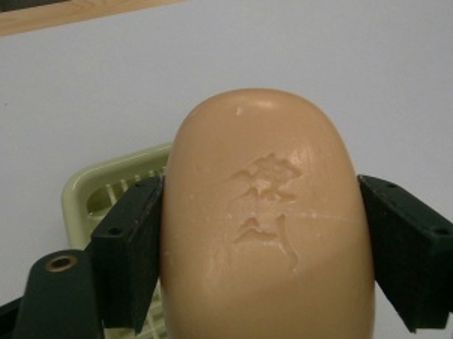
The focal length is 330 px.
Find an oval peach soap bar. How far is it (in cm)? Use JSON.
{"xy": [267, 276], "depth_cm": 6.9}
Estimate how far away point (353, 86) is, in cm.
28.6
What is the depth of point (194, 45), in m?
0.30
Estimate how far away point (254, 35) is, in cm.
31.6
